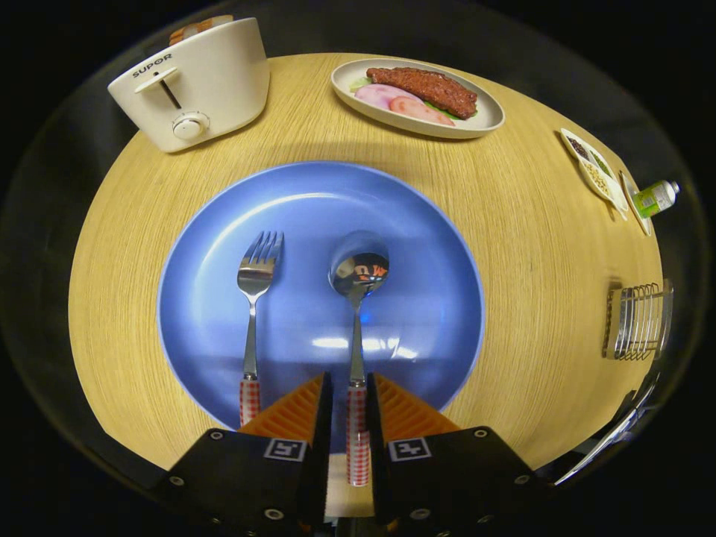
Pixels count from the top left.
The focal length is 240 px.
Where in the image can you see a blue plate?
=> <225, 298>
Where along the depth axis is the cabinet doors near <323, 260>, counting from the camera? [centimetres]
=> Cabinet doors not found
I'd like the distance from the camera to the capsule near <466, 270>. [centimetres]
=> Capsule not found
Is distance camera to the point at <240, 173> smaller than 40cm?
=> Yes
